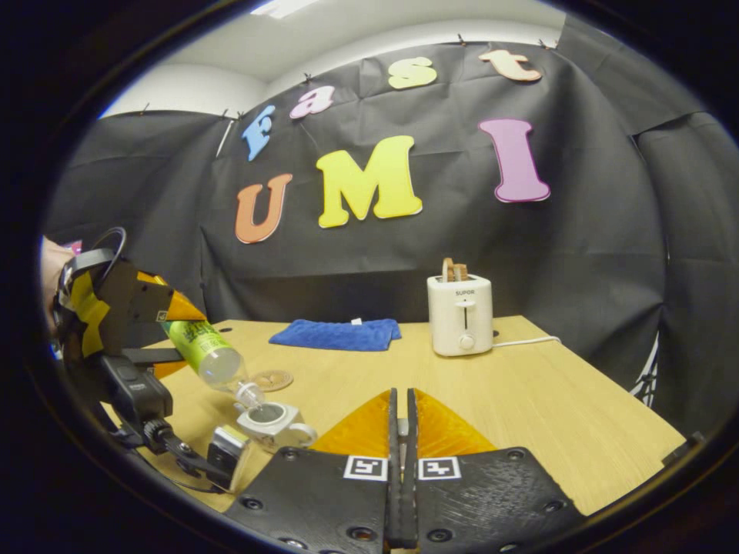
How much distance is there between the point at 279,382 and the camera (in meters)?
0.382

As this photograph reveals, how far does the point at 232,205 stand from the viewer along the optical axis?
3.266 feet

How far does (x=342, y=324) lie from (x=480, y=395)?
513 millimetres

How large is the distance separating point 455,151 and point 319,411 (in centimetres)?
76.9

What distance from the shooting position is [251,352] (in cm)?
56.1

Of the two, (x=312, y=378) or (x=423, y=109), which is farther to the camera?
(x=423, y=109)

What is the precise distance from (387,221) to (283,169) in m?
0.556

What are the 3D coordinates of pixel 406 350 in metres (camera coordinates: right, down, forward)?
(0.077, 0.184, 0.514)

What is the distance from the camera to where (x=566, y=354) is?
1.057 feet

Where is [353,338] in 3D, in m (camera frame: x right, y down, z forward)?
(-0.043, 0.177, 0.604)

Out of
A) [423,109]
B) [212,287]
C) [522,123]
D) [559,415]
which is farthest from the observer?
[212,287]

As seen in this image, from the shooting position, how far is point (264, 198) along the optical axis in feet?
3.020

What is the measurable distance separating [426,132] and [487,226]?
1.318 ft

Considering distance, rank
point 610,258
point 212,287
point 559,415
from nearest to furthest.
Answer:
point 559,415
point 610,258
point 212,287

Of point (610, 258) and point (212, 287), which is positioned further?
point (212, 287)

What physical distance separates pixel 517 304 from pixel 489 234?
9.58 inches

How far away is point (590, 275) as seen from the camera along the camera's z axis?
452 mm

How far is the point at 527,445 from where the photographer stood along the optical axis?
0.493 ft

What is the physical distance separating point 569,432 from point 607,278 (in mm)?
538

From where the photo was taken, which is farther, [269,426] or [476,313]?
[476,313]

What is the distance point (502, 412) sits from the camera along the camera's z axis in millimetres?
226

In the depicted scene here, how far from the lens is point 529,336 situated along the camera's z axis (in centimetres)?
45.9

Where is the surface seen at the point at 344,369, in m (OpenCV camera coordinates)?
(-0.053, 0.202, 0.443)
